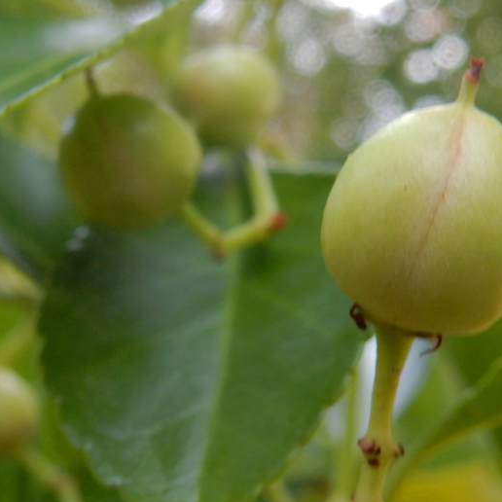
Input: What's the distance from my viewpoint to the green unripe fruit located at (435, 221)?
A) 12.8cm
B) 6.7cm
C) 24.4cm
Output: B)
